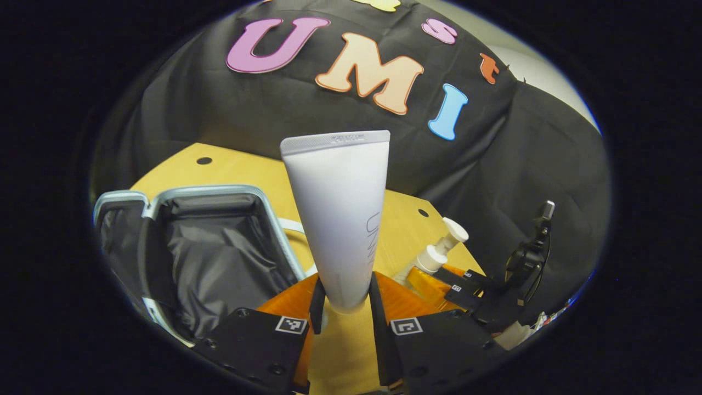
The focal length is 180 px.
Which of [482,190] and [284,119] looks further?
[482,190]

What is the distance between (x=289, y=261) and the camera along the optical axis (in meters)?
0.208

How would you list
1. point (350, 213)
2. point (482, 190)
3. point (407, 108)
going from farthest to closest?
point (482, 190)
point (407, 108)
point (350, 213)

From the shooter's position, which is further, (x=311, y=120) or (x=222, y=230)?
(x=311, y=120)

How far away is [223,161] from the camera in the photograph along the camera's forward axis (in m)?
0.449

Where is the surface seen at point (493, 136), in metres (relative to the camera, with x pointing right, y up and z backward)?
(0.738, 0.382, -0.620)

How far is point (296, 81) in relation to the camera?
396mm

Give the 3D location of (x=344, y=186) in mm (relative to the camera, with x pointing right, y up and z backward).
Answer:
(-3, 6, -65)

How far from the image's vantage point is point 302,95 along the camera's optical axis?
435mm

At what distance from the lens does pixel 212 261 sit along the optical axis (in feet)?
0.647

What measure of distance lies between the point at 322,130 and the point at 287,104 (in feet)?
0.513

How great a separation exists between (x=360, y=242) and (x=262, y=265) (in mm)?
237

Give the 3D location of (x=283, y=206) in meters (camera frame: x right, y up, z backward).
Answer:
(-0.162, -0.014, -0.397)

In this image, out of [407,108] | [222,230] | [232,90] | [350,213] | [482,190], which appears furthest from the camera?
[482,190]

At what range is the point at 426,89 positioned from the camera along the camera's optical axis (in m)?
0.480

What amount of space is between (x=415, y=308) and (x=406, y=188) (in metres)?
0.720

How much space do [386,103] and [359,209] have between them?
1.908ft

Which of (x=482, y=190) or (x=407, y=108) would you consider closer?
(x=407, y=108)

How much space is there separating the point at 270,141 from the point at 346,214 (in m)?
0.582

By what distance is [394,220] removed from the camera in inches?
20.88

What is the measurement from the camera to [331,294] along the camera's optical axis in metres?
0.111

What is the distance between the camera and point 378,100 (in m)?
0.486

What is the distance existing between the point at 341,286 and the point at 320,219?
0.060 metres
